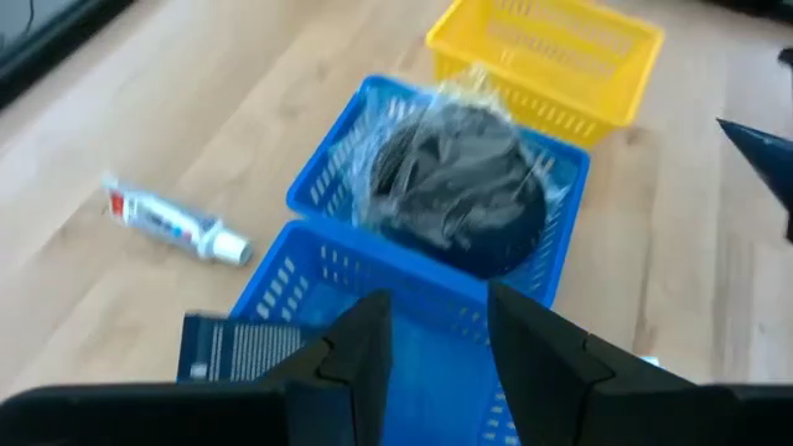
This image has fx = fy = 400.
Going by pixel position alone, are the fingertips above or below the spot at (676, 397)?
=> Above.
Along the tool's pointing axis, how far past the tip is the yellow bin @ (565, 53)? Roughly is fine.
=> 27cm.
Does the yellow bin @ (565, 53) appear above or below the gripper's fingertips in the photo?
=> Above.
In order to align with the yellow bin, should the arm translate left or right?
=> Right.
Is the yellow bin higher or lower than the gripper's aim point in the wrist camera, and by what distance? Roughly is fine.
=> Up by 8cm.
